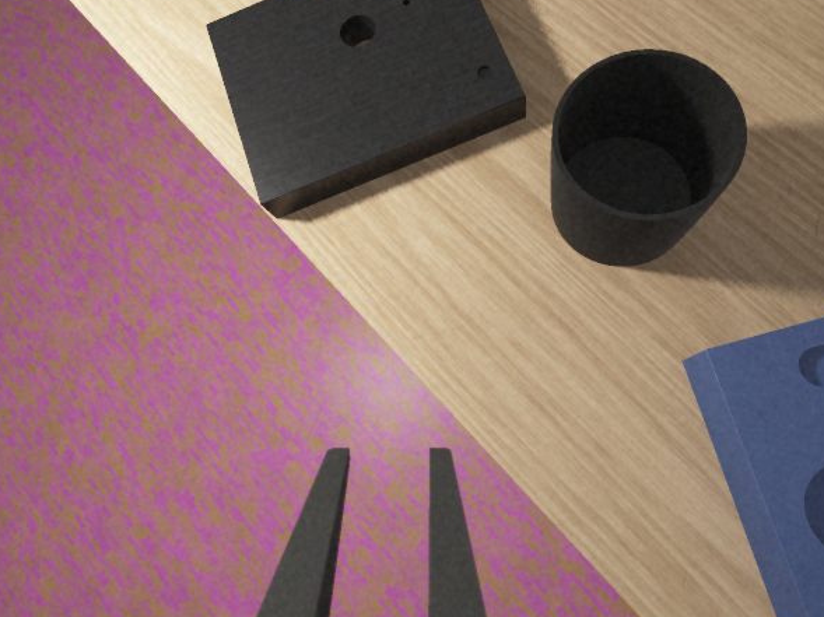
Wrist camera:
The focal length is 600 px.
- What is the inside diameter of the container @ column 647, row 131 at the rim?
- 89mm.
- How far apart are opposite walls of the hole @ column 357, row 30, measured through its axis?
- 25mm.
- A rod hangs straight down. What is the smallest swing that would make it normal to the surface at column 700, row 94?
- 89 deg.
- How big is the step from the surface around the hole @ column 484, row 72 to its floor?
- 3mm.
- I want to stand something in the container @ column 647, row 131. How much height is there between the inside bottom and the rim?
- 85mm.
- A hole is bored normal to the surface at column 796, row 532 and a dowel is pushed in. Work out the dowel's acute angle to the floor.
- 90 deg.
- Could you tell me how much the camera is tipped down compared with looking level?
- 74 deg.
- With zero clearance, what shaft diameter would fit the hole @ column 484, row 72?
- 10mm.
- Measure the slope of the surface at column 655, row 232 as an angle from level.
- 89 deg.
